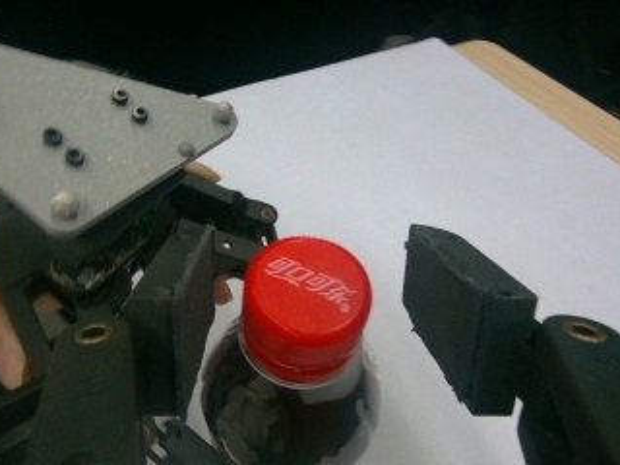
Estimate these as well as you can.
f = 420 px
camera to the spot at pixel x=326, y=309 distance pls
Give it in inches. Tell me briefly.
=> The depth of the spot at pixel x=326, y=309 is 3.4in.
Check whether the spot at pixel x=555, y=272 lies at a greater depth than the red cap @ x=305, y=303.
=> yes
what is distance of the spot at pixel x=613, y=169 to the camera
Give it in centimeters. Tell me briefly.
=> The spot at pixel x=613, y=169 has a depth from the camera of 43.0cm.
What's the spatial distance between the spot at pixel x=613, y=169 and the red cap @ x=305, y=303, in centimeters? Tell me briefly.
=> From the spot at pixel x=613, y=169 to the red cap @ x=305, y=303 it is 45.5cm.
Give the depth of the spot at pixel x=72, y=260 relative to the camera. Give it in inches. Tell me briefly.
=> The distance from the camera to the spot at pixel x=72, y=260 is 5.0in.
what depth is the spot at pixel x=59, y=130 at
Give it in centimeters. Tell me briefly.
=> Looking through the camera, the spot at pixel x=59, y=130 is about 9.8cm away.
